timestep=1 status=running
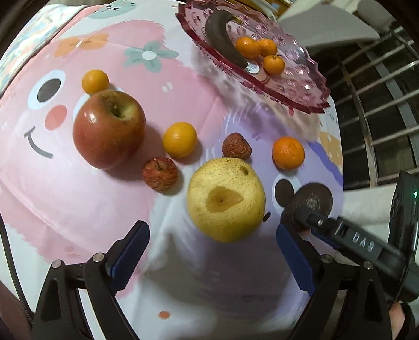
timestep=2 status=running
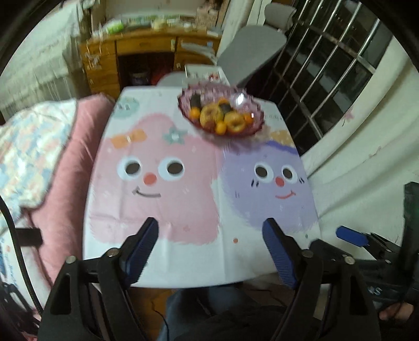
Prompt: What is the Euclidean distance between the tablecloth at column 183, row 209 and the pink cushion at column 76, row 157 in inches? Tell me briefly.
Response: approx 20.2 in

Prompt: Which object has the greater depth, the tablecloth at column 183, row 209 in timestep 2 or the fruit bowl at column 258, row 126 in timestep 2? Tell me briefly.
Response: The fruit bowl.

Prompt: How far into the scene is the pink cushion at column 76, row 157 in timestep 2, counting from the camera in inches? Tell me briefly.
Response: Its depth is about 19.0 in.

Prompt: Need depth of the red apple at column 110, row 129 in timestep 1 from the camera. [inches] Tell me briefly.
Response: The red apple at column 110, row 129 in timestep 1 sits about 3.9 in away.

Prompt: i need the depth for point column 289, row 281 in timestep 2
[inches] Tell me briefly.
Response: About 2.5 in.

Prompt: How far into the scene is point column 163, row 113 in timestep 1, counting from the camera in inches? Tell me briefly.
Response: About 6.8 in from the camera.

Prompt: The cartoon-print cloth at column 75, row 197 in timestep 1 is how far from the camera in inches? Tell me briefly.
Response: 4.8 in.

